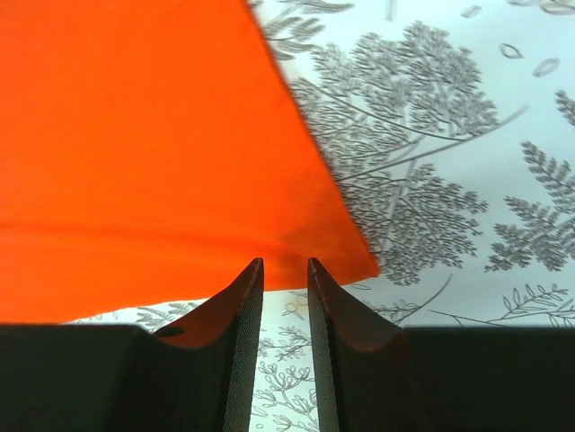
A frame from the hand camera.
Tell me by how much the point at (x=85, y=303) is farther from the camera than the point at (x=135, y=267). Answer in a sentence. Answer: The point at (x=85, y=303) sits deeper in the scene than the point at (x=135, y=267), by 33 millimeters.
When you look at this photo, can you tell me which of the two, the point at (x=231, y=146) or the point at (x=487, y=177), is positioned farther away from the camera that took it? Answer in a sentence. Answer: Between the point at (x=231, y=146) and the point at (x=487, y=177), the greater distance from the camera belongs to the point at (x=231, y=146).
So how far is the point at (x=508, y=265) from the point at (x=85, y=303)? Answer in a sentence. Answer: The 3D distance between the point at (x=508, y=265) and the point at (x=85, y=303) comes to 265 millimeters.
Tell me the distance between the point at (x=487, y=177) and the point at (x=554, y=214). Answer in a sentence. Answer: The straight-line distance between the point at (x=487, y=177) and the point at (x=554, y=214) is 28 millimeters.
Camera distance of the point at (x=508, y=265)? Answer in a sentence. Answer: The range from the camera to the point at (x=508, y=265) is 144 millimeters.
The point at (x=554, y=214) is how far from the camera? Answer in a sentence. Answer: Along the camera's viewing axis, the point at (x=554, y=214) is 130 millimeters out.
